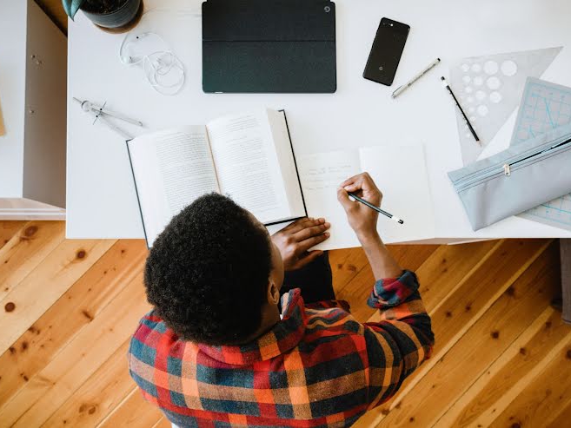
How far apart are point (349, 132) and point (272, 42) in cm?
26

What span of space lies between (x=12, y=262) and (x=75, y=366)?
42 cm

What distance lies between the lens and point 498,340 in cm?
152

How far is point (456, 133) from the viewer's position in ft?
3.18

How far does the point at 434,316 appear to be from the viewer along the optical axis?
1.54 m

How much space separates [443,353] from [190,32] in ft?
4.10

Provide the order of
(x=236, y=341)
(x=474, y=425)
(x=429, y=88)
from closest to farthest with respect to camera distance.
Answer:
(x=236, y=341) < (x=429, y=88) < (x=474, y=425)

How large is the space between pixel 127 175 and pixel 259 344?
49cm

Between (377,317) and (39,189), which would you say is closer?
(39,189)

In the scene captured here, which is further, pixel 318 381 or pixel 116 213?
pixel 116 213

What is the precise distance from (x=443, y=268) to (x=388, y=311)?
721 millimetres

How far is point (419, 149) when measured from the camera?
0.97 meters

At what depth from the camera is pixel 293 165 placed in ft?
3.16

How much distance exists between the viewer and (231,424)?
76 cm

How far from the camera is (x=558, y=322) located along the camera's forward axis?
1.51 meters

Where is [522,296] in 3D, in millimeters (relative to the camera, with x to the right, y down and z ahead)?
(806, 280, 1531)

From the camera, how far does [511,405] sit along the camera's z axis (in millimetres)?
1501

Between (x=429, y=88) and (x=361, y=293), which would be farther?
(x=361, y=293)

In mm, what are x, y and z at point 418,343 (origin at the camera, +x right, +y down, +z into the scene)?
(246, 240, 840)

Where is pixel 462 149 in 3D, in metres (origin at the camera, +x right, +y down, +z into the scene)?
(0.38, -0.14, 0.97)

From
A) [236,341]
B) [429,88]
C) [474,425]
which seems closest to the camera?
[236,341]

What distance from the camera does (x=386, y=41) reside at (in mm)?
994

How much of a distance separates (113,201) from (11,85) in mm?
351
